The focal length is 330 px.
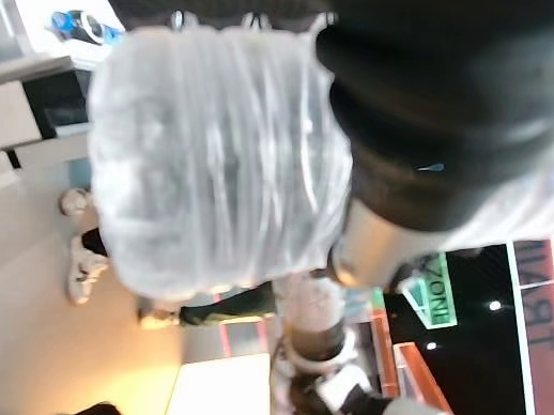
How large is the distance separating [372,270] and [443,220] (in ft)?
0.10

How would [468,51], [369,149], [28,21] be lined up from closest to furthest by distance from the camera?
1. [468,51]
2. [369,149]
3. [28,21]

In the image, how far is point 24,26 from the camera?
312 millimetres

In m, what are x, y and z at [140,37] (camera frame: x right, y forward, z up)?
(-0.038, 0.094, 0.047)

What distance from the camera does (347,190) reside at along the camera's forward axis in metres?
0.10

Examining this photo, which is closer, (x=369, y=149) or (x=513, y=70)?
(x=513, y=70)

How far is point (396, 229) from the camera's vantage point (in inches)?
3.31

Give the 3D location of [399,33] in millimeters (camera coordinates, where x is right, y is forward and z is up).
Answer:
(19, 53, 27)

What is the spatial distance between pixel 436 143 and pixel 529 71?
0.054ft

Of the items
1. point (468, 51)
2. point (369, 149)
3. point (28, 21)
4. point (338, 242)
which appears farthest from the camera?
point (28, 21)

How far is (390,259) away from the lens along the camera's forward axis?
0.315 feet

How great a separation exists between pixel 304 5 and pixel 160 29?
0.151 ft

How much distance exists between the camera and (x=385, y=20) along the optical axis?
0.05 metres

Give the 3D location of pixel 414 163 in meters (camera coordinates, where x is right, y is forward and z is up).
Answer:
(0.027, 0.068, 0.009)

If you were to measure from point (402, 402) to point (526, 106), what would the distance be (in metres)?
0.40

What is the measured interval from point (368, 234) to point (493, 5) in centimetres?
5.8

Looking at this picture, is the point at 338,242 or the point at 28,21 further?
the point at 28,21

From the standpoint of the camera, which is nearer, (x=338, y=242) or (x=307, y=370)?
(x=338, y=242)

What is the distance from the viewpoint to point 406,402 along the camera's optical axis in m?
0.37

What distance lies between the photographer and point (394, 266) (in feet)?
0.33

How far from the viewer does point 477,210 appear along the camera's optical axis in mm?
78

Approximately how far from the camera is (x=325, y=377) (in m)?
0.39
